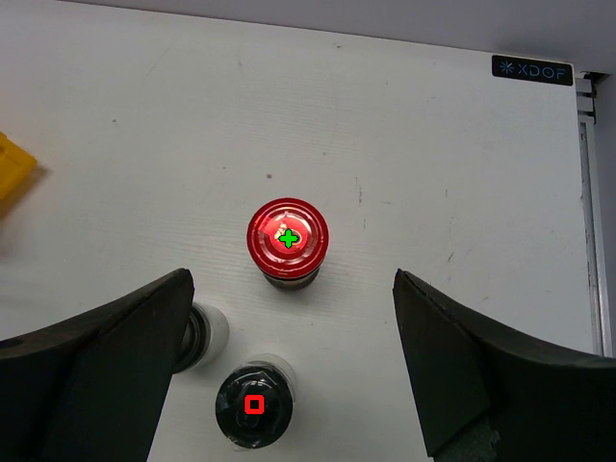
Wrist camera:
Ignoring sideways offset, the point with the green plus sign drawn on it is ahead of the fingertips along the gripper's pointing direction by 0.108 m.
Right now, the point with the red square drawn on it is 0.187 m from the gripper tips.
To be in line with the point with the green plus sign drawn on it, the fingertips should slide 0.010 m to the left.
